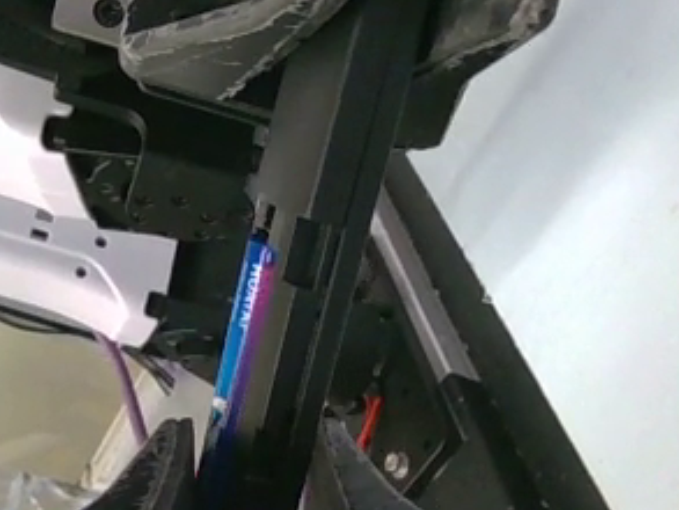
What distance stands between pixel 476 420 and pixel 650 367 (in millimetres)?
102

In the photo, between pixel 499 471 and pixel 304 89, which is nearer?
pixel 304 89

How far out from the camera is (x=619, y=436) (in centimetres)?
37.2

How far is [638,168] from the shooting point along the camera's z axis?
0.418m

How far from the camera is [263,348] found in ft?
0.400

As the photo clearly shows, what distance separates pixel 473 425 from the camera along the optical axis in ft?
1.463

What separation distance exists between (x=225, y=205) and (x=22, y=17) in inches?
3.50

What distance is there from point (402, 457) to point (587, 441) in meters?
0.113

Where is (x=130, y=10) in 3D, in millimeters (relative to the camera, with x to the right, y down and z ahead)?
(-37, -43, 162)

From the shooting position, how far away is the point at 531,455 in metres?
0.420

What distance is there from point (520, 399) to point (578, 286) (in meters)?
0.062

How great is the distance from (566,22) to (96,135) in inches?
11.75

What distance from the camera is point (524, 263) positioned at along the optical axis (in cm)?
46.3

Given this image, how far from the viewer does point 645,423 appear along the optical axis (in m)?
0.363

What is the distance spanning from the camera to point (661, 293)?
0.379 meters

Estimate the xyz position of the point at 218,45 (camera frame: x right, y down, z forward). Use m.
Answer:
(-0.018, -0.030, 0.134)

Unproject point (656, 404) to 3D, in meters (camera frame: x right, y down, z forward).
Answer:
(0.123, 0.059, 0.361)

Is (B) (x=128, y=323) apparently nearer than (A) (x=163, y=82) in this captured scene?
No

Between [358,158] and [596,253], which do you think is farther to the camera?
[596,253]

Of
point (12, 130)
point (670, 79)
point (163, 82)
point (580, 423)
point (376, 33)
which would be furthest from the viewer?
point (670, 79)

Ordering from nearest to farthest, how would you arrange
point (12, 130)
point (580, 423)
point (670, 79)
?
point (12, 130), point (580, 423), point (670, 79)

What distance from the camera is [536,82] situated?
509 mm
